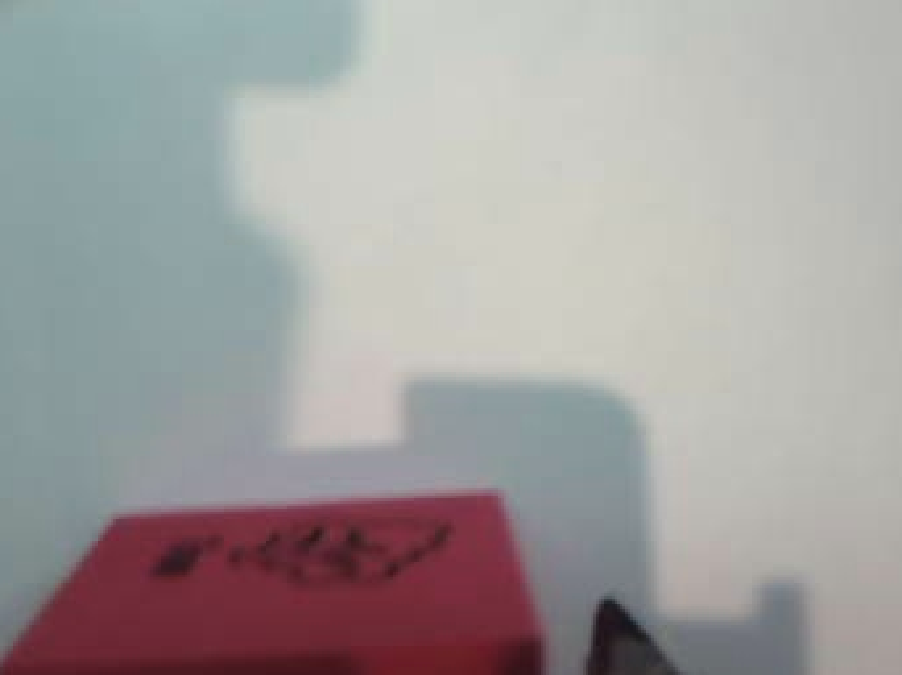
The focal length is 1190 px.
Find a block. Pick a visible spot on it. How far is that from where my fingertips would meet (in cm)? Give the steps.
Where the fingertips would meet: at (214, 644), depth: about 9.5 cm
Block: at (278, 644), depth: about 11.0 cm
Forward = object depth - fingertip depth = 11.0 - 9.5 = 1.5 cm
Right of the fingertips: about 0.4 cm
Down from the fingertips: about 0.6 cm
Total distance = sqrt(forward^2 + right^2 + down^2) = sqrt(1.5^2 + 0.4^2 + 0.6^2) = 1.7 cm
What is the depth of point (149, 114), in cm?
15.9
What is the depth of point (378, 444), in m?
0.158
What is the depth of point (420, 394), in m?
0.158
